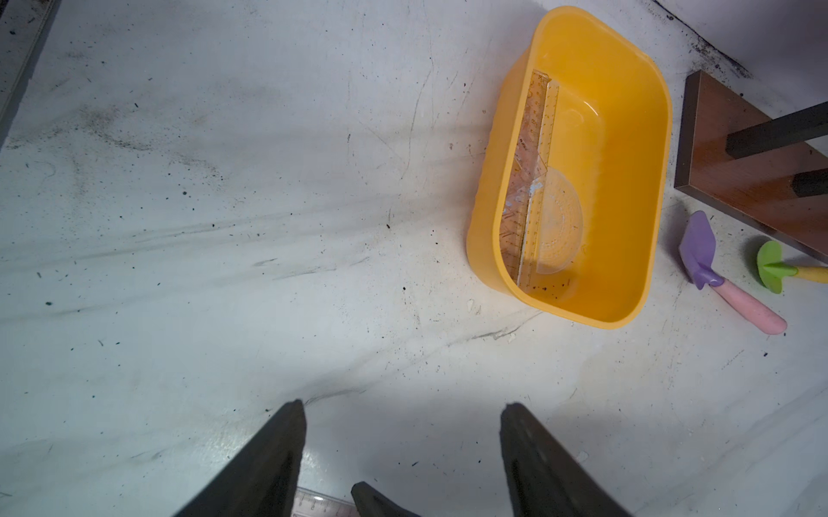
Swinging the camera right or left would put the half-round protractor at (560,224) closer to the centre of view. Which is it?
Right.
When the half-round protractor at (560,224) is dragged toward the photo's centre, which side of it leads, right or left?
Left.
